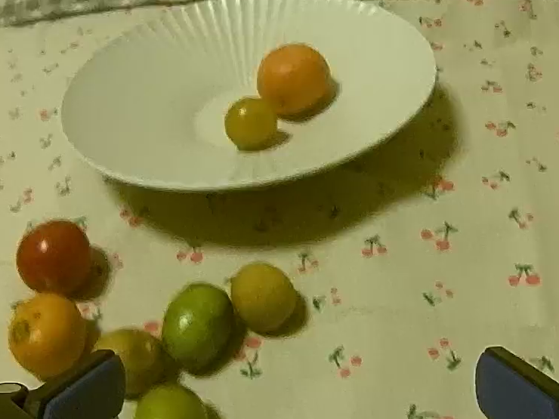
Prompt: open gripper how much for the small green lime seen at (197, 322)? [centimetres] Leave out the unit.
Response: 2.6

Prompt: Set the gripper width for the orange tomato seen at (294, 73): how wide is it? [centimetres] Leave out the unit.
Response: 4.1

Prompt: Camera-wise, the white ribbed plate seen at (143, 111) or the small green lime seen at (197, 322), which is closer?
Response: small green lime

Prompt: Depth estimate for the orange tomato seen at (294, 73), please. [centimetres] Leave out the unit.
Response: 30.5

